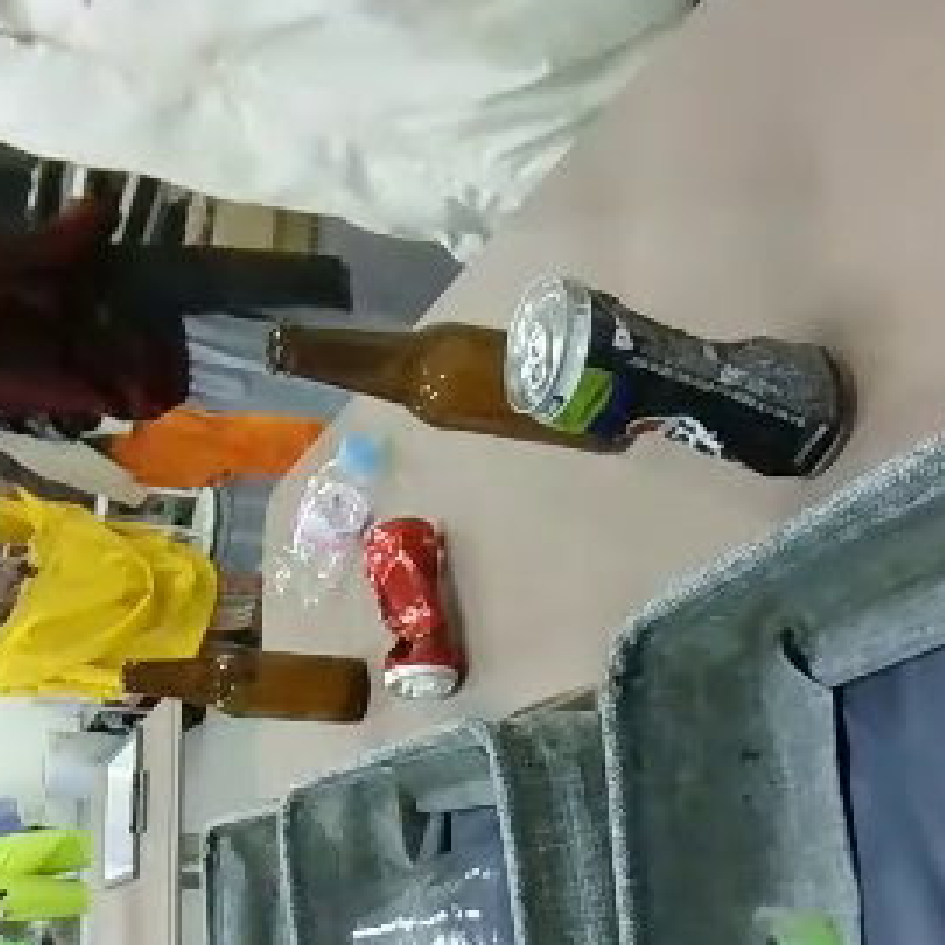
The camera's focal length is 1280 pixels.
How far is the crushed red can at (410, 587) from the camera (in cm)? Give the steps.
Physical size ≈ 12.3 cm
Opposite edges: (399, 521), (430, 696)
Apparent size = √((430 − 399)² + (696 − 521)²) = 178 px
Depth = focal length × physical size / apparent size = 1280 × 12.3 / 178 = 88.4 cm
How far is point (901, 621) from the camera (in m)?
0.429
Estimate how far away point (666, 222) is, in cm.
62.4
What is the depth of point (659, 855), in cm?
46.7
